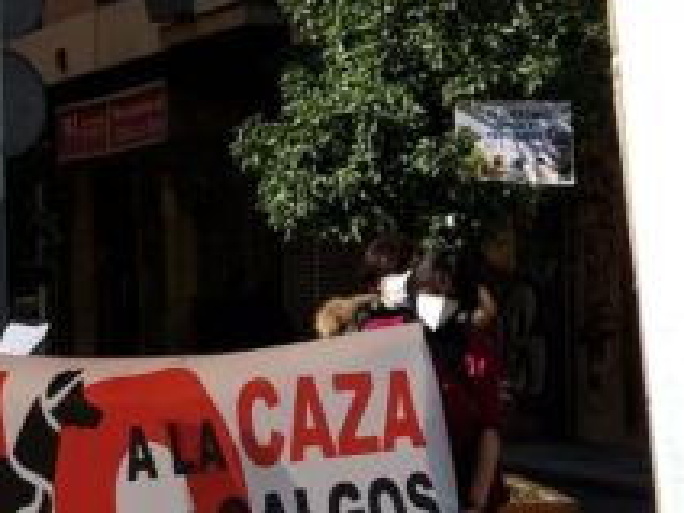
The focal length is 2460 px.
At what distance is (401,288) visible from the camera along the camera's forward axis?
807 centimetres

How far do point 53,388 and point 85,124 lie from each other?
85.9 ft

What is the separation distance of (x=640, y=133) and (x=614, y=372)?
72.5 ft

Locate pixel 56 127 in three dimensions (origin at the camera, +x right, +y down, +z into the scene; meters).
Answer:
(-3.87, -1.75, 33.47)

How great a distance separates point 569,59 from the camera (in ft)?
64.9

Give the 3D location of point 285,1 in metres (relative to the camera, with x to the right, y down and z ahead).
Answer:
(-0.49, -2.20, 21.35)

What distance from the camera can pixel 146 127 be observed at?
30.2 metres

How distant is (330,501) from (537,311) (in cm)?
1877

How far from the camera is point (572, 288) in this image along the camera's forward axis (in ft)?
82.1

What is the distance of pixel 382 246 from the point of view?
838 centimetres

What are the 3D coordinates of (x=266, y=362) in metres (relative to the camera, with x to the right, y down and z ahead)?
(-0.21, 0.30, 6.83)

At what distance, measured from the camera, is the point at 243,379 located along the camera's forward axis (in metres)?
6.73

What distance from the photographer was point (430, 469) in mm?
7293

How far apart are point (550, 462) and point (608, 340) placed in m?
2.08

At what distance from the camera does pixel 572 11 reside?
19980mm

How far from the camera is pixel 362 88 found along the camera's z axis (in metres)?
19.8

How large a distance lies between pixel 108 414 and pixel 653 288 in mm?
4202
